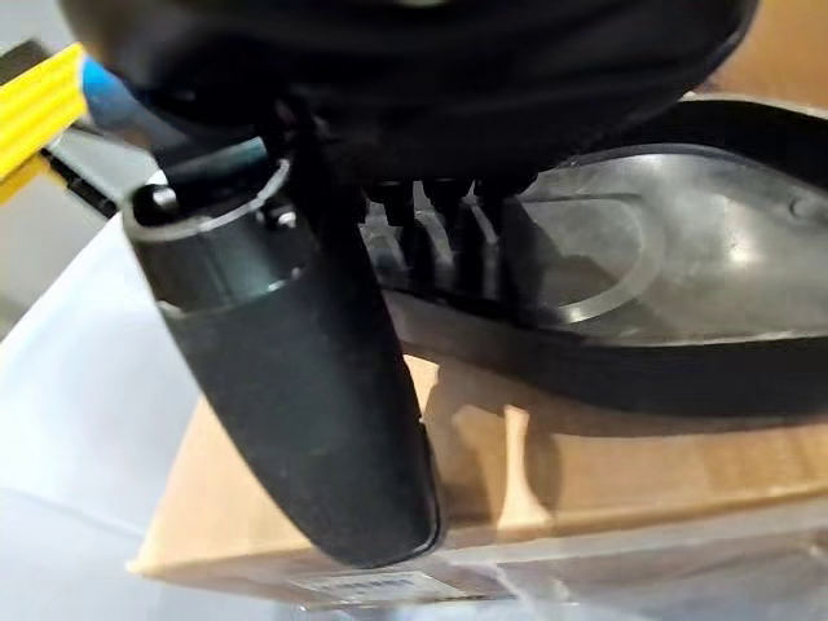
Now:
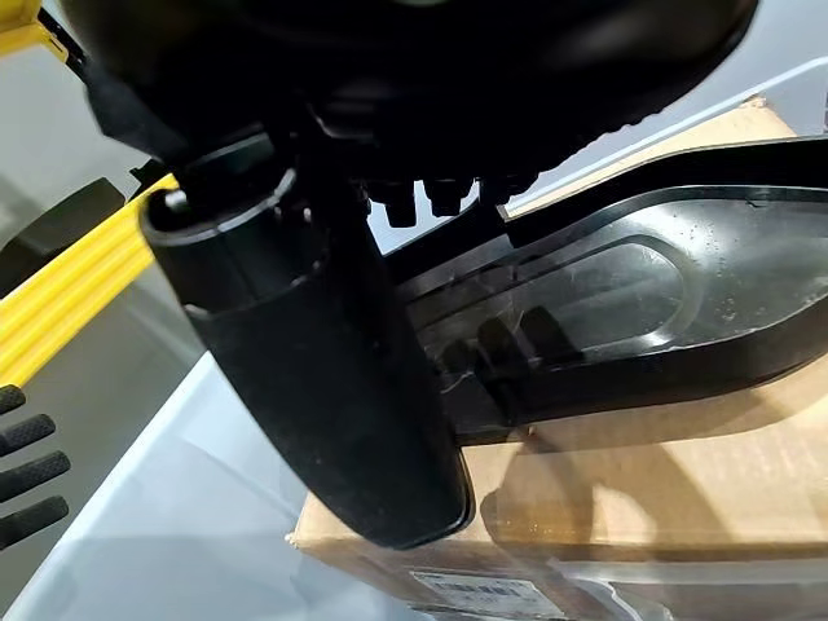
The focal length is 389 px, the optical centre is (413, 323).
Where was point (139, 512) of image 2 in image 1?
out of view
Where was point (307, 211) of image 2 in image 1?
on the gripper
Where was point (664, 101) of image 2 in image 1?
on the gripper
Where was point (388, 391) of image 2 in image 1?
on the gripper
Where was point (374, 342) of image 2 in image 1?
on the gripper
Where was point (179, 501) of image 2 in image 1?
out of view
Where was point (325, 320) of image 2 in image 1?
on the gripper
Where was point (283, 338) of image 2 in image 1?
on the gripper
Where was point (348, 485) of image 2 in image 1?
on the gripper
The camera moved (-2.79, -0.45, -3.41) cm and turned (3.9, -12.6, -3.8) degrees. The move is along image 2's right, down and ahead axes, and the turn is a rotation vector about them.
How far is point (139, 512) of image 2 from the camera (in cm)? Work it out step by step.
In image 1: out of view, so can't triangulate
Depth ≈ 21.4 cm
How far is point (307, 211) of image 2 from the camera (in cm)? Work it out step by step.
In image 1: it moves with the camera, so can't triangulate
Depth ≈ 5.7 cm
